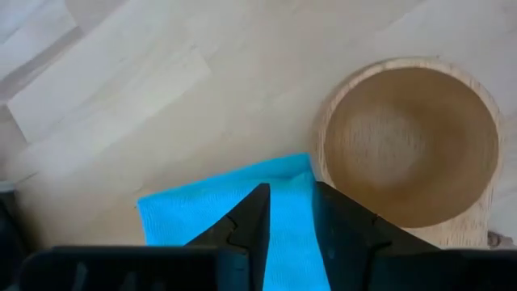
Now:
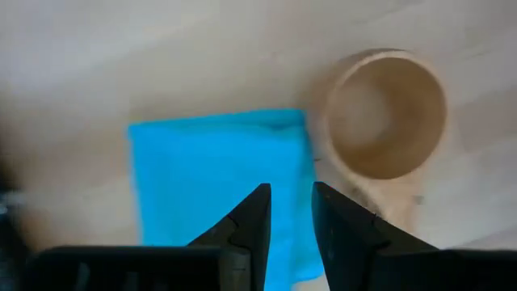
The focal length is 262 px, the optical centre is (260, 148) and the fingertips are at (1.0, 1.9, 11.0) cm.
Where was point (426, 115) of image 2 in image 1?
[466, 132]
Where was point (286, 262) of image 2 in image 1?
out of view
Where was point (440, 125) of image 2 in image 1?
[492, 142]
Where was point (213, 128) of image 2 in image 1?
[215, 188]
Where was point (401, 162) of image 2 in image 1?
[448, 200]
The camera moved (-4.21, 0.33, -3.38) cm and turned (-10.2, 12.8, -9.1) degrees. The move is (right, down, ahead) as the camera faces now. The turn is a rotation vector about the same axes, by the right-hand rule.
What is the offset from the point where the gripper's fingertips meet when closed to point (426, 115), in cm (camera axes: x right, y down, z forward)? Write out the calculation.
Same point in image 1: (466, 132)
Lens distortion: small
Corrected for the turn = (466, 132) rotated by (10.2, -12.8, 9.1) degrees = (390, 115)
Disparity in x = 390 − 426 = -36 px
Pixels from centre = 390 − 260 = 130 px
Depth = (focal length × move right − pixels from centre × move ahead) ÷ disparity = (262 × (-4.21) − 130 × (-3.38)) ÷ (-36) = (-1103.02 − (-439.4)) ÷ (-36) = -663.62 ÷ (-36) = 18.4 cm
Right of the camera = (x − centre x) × depth ÷ focal length = (426 − 260) × 18.4 ÷ 262 = 11.7 cm
Down from the camera = (y − centre y) × depth ÷ focal length = (115 − 148) × 18.4 ÷ 262 = -2.3 cm
Offset = (right, down, depth) − fingertips = (11.7, -2.3, 18.4) − (1.0, 1.9, 11.0) = (10.7, -4.2, 7.4) cm
Between the fingers? no
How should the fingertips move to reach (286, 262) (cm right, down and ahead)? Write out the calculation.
Same point in image 1: out of view, so can't triangulate
Depth ≈ 25.4 cm
Right of the camera = (x − centre x) × depth ÷ focal length = (286 − 260) × 25.4 ÷ 262 = 2.5 cm
Down from the camera = (y − centre y) × depth ÷ focal length = (262 − 148) × 25.4 ÷ 262 = 11.1 cm
Offset = (right, down, depth) − fingertips = (2.5, 11.1, 25.4) − (1.0, 1.9, 11.0) = (1.5, 9.2, 14.4) cm
Between the fingers? no
